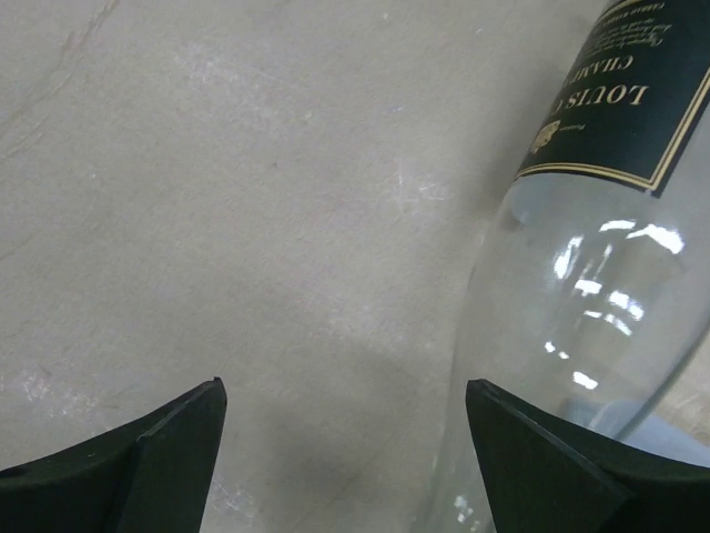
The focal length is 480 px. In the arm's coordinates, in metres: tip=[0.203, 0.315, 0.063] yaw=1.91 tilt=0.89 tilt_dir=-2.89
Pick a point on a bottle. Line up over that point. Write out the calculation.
Bottle: at (585, 352)
Spot straight below the gripper: (332, 378)
Error right in the picture ~ 0.114 m
Error up in the picture ~ 0.010 m
Picture right, in the arm's axes = (cos(yaw), sin(yaw)) = (cos(1.91), sin(1.91)) = (-0.333, 0.943)
Picture up, in the arm's axes = (-sin(yaw), cos(yaw)) = (-0.943, -0.333)
Move = error right * picture right + error up * picture up = 0.114 * (-0.333, 0.943) + 0.010 * (-0.943, -0.333) = (-0.047, 0.104) m
Target = tip + move = (0.203, 0.315) + (-0.047, 0.104) = (0.156, 0.419) m
Length of the move = sqrt((-0.047)**2 + 0.104**2) = 0.114 m
Lined up already (within 0.02 m)? 0.114 >= 0.02, so no
